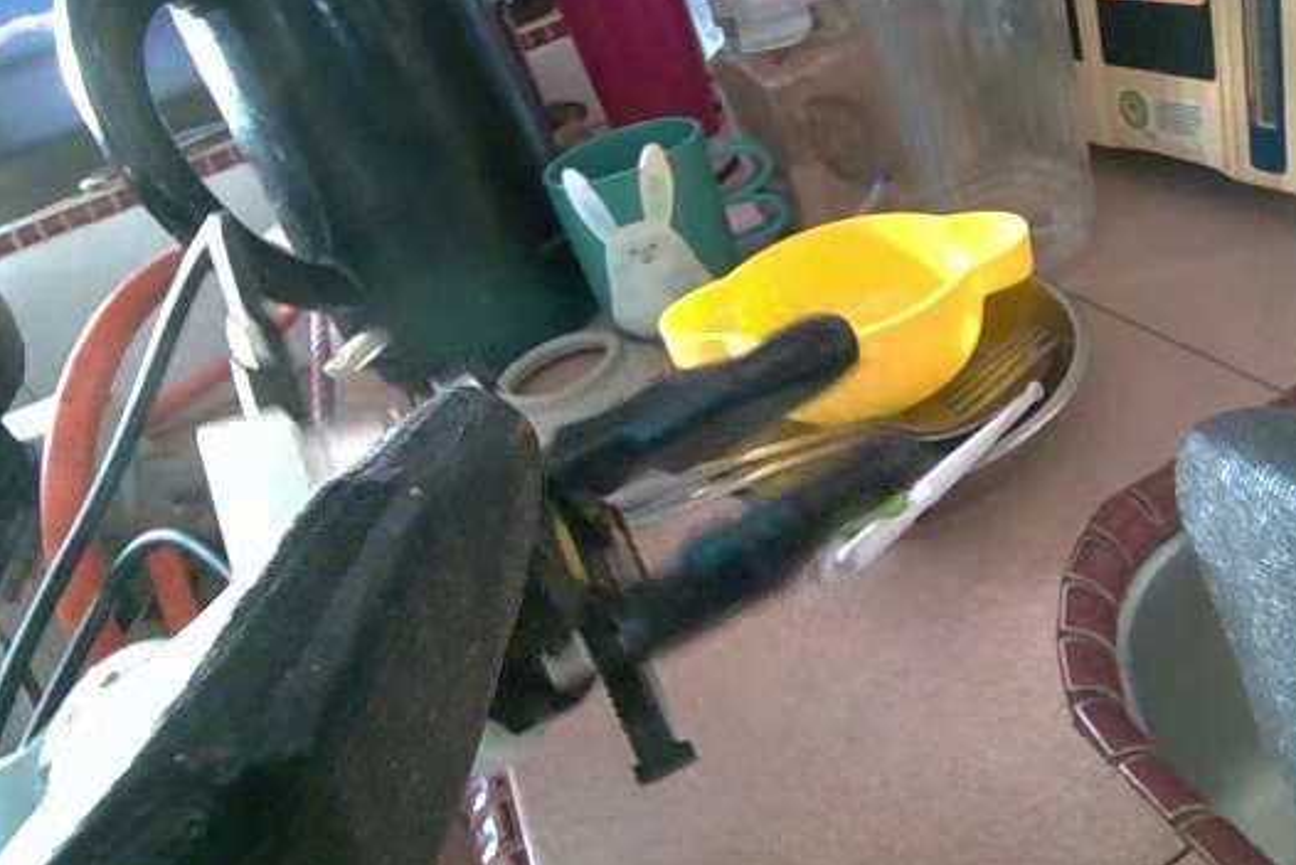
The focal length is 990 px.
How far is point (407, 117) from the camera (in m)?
0.48
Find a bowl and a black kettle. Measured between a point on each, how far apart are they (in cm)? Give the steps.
Bowl: at (910, 277), depth ≈ 41.6 cm
Black kettle: at (356, 67), depth ≈ 46.6 cm
Offset across the image ≈ 27.6 cm
Depth offset = 46.6 − 41.6 = 5.0 cm
Straight-line distance = √(offset across the image² + depth offset²) = √(27.6² + 5.0²) = 28.0 cm
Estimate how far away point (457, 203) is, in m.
0.50
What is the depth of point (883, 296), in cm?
42.1
